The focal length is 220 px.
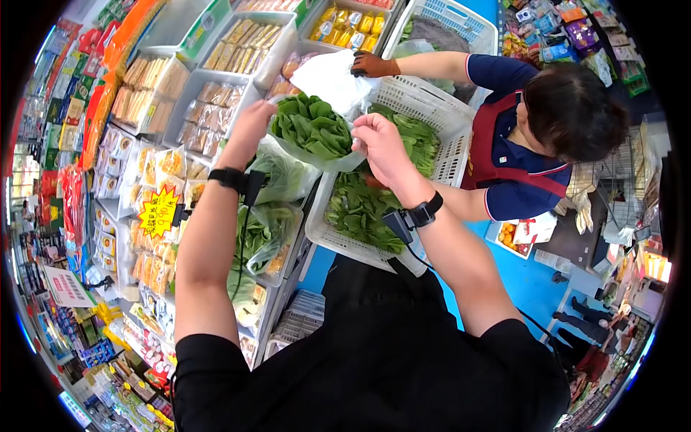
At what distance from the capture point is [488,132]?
1.652 ft

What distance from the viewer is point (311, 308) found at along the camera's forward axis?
1413 millimetres

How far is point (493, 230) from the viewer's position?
4.863 feet

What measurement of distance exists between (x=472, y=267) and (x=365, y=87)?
597 mm

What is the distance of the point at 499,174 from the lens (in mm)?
491

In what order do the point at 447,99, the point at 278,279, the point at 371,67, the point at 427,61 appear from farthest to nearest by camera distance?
the point at 278,279
the point at 447,99
the point at 371,67
the point at 427,61

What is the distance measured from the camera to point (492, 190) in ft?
1.604

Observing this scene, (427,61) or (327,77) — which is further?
(327,77)

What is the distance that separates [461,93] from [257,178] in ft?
2.822

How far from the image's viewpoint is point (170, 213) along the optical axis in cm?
41.9

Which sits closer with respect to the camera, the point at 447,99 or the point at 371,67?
the point at 371,67

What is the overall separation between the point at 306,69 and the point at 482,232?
1691mm

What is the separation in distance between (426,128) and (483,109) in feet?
1.168

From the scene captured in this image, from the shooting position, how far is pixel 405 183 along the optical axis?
1.135 ft

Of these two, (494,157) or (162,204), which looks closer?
(162,204)

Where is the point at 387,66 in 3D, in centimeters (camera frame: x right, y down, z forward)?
(14.0, -41.8, 55.1)

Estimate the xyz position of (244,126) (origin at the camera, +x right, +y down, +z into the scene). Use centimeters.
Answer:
(-18.0, -15.1, 36.7)

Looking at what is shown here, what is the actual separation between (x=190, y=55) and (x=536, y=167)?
1.089m

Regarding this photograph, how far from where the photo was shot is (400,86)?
2.149 feet

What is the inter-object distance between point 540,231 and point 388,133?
1.899 m

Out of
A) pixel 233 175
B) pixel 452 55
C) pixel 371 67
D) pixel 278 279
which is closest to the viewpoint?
pixel 233 175

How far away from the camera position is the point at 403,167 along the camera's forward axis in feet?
1.123

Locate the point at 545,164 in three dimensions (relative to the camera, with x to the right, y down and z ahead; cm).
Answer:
(47.3, -9.8, 33.5)
